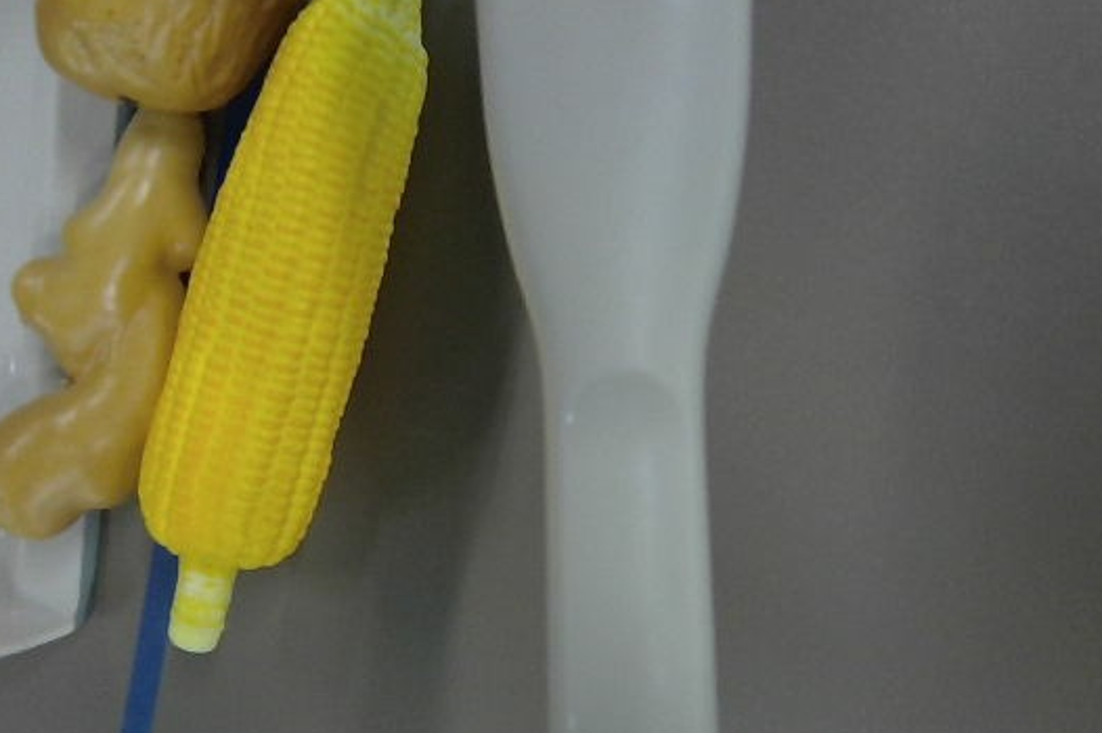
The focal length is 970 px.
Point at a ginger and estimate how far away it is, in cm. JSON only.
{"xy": [101, 300], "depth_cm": 27.0}
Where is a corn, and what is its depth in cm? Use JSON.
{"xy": [275, 325], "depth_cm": 24.8}
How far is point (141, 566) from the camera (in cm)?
31.0
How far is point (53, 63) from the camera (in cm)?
25.8
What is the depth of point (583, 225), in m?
0.131
